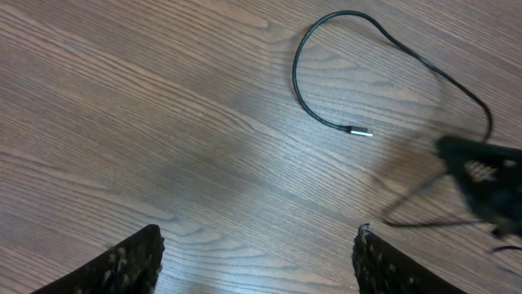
Prompt: What is the remaining forward travel for the fingers to reach the small plug seen at (364, 133)?
A: 48.2 centimetres
B: 25.8 centimetres
C: 13.9 centimetres
Response: B

Prompt: In which lateral direction, left or right, does the small plug seen at (364, 133) sit relative to the gripper?
A: right
B: left
Response: A

